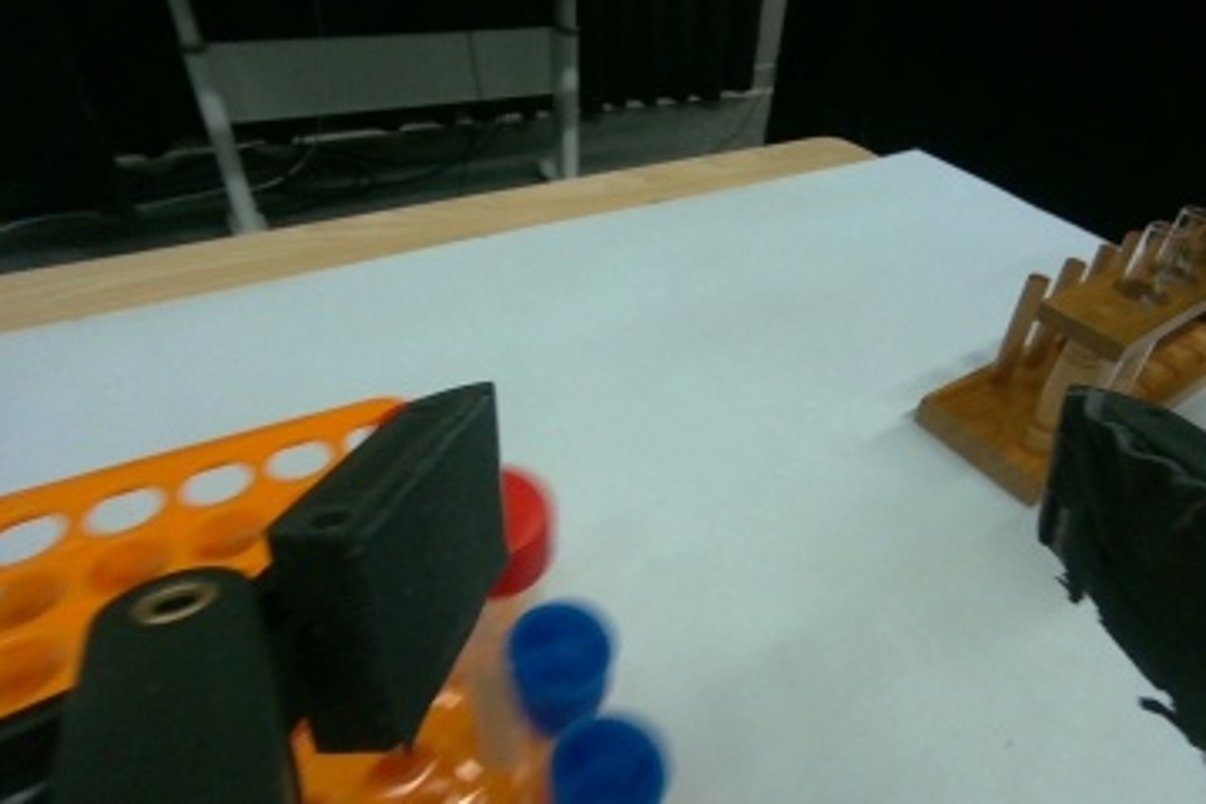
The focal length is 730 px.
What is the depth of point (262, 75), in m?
1.446
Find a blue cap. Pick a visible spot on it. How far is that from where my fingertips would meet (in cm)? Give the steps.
Where the fingertips would meet: pixel (769, 451), depth ≈ 11.4 cm
Blue cap: pixel (604, 765), depth ≈ 9.9 cm
Ahead = object depth - fingertip depth = 9.9 - 11.4 = -1.5 cm
Right of the fingertips ≈ -2.4 cm
Down from the fingertips ≈ 4.2 cm
Straight-line distance = sqrt(ahead^2 + right^2 + down^2) = sqrt((-1.5)^2 + (-2.4)^2 + 4.2^2) = 5.1 cm
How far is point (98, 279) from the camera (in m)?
0.394
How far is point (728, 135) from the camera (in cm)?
238.2
